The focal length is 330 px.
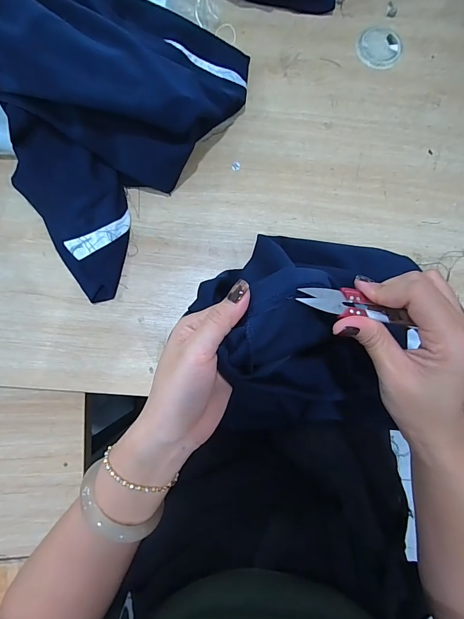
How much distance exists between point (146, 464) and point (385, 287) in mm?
204

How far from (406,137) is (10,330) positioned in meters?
0.57

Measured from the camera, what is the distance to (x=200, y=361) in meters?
0.22

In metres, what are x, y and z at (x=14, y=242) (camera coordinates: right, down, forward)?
(-0.271, -0.083, 0.416)

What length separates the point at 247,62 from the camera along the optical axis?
0.45m

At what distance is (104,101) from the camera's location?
33.1 cm

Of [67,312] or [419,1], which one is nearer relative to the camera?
[67,312]

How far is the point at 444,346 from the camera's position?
202 millimetres

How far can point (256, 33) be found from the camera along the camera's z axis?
1.529 ft

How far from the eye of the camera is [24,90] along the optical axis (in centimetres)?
32.4

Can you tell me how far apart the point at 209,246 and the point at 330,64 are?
31.2 centimetres

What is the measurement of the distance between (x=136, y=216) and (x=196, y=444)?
0.972 feet

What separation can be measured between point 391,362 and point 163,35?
1.458 ft

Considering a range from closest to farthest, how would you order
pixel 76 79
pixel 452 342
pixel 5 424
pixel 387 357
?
pixel 452 342
pixel 387 357
pixel 76 79
pixel 5 424

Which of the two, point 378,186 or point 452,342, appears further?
point 378,186

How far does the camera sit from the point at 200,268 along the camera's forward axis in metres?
0.42

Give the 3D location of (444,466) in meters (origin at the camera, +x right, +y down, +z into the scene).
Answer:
(0.149, 0.110, 0.235)

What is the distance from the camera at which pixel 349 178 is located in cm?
44.4

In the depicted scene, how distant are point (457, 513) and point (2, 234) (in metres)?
0.54

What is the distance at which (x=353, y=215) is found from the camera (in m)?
0.44

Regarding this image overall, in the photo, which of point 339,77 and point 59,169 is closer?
point 59,169

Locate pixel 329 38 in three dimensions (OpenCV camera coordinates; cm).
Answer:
(13.7, -38.2, 47.1)

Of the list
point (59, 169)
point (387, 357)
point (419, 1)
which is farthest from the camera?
point (419, 1)
